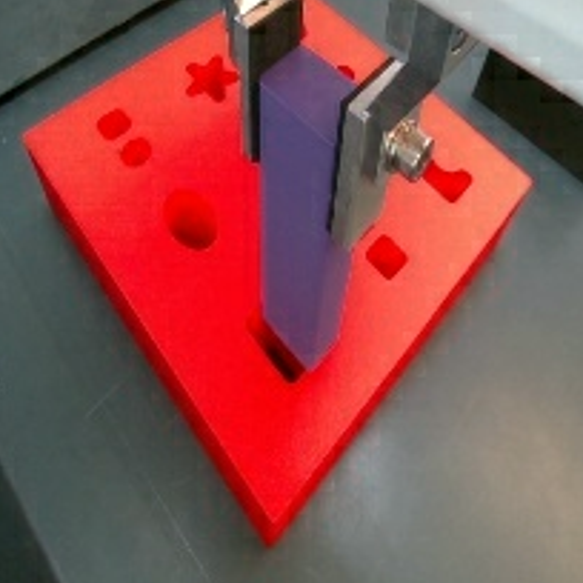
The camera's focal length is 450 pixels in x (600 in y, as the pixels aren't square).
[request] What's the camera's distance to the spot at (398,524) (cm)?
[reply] 24.1cm
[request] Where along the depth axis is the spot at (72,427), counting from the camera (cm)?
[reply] 24.5cm
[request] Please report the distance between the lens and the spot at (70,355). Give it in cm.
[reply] 26.1cm
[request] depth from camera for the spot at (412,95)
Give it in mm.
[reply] 107mm
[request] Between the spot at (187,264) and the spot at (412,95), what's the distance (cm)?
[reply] 15.7cm
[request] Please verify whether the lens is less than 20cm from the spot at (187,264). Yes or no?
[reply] no
